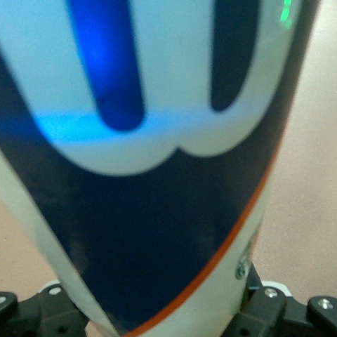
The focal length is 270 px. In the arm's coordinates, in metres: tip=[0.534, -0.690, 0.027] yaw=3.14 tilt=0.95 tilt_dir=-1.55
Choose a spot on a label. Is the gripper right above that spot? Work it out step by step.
Label: at (172, 175)
Where the gripper would land: (174, 295)
Gap right in the image ≈ 0.013 m
Gap up in the image ≈ -0.044 m (as if seen from straight overhead; perspective puts the point's pixel above the landing spot)
Image right, in the arm's axes = (cos(yaw), sin(yaw)) = (cos(3.14), sin(3.14)) = (-1.000, 0.002)
Image up, in the arm's axes = (-sin(yaw), cos(yaw)) = (-0.002, -1.000)
Move = gap right × image right + gap up × image up = 0.013 × (-1.000, 0.002) + (-0.044) × (-0.002, -1.000) = (-0.013, 0.044) m
Target = tip + move = (0.534, -0.690) + (-0.013, 0.044) = (0.521, -0.646) m
Length of the move = √((-0.013)² + 0.044²) = 0.046 m
Lined up (within 0.02 m)? 0.046 ≥ 0.02, so no
